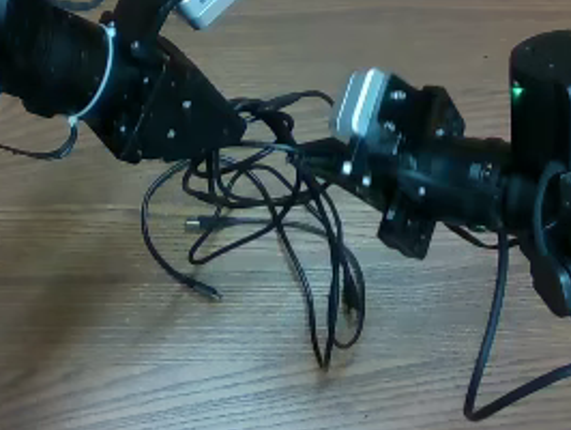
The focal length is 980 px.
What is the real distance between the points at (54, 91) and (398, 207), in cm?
22.4
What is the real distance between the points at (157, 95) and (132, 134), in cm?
2.6
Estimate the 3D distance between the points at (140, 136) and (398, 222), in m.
0.172
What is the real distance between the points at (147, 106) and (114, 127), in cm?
3.2
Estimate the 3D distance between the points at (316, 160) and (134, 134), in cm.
16.0
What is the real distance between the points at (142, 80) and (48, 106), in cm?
5.6
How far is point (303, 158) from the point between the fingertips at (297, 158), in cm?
1.5
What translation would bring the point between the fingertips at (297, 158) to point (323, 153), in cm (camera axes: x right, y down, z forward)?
1.6, -0.1, -2.2
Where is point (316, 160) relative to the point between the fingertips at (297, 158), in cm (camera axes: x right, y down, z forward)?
1.1, 0.3, -2.5
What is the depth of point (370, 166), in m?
0.628
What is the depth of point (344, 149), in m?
0.650
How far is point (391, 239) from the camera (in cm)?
61.5
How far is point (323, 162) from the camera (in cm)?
66.2
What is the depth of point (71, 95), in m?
0.556
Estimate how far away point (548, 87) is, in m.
0.533
